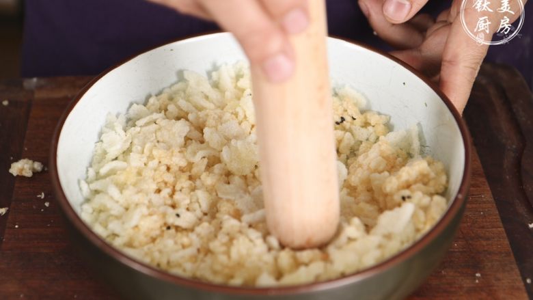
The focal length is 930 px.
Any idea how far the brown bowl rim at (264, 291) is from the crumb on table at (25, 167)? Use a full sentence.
The 3D distance between the brown bowl rim at (264, 291) and the crumb on table at (25, 167) comes to 199 millimeters.
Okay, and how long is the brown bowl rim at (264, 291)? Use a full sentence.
The real-world length of the brown bowl rim at (264, 291) comes to approximately 183 millimeters.
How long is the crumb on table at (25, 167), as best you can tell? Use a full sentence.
From one end to the other, the crumb on table at (25, 167) is roughly 19 millimeters.
